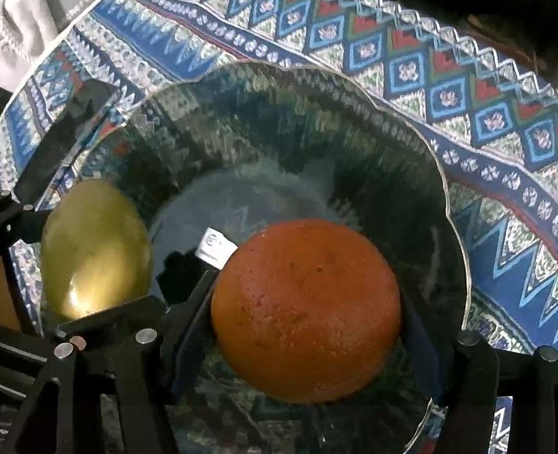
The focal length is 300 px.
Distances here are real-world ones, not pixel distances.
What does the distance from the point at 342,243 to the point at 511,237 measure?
0.102m

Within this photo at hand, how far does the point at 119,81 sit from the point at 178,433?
0.316 m

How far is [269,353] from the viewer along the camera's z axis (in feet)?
0.270

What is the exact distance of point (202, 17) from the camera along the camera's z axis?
23.9 centimetres

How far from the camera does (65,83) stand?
27.9cm

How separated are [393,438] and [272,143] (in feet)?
0.593

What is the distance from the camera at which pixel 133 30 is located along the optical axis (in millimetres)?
267

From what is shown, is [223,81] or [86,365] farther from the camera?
[223,81]

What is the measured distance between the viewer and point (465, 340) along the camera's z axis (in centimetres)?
7.0

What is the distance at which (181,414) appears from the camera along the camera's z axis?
0.514 ft

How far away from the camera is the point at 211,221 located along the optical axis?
187 millimetres

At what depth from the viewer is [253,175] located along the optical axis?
18.6 centimetres

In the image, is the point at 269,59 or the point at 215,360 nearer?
the point at 215,360

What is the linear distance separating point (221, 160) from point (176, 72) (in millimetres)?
123

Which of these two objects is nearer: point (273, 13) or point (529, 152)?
point (529, 152)

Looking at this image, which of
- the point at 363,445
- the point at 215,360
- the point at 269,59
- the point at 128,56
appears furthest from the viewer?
the point at 128,56

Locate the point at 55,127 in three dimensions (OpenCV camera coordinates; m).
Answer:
(-0.254, -0.102, 0.256)

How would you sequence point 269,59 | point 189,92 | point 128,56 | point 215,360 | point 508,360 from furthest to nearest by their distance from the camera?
point 128,56
point 269,59
point 189,92
point 215,360
point 508,360

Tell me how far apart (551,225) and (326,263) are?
138mm

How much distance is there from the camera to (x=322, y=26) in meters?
0.199

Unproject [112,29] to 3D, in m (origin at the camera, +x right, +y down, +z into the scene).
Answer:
(-0.219, -0.238, 0.277)

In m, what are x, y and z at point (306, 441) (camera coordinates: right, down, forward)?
(0.011, 0.110, 0.126)

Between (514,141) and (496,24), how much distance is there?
56.1cm
